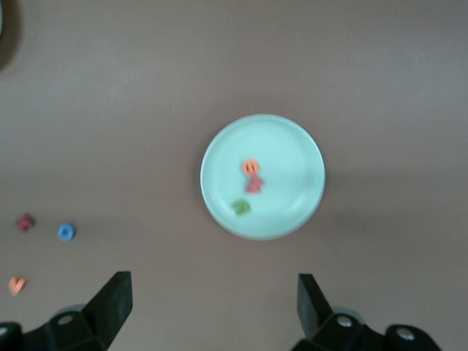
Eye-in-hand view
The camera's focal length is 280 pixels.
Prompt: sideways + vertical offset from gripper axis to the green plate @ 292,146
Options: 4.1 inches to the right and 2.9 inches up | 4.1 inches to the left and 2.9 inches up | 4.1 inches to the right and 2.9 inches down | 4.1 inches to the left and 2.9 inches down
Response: 4.1 inches to the right and 2.9 inches up

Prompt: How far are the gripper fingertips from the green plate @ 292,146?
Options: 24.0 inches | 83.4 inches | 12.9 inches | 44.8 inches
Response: 12.9 inches

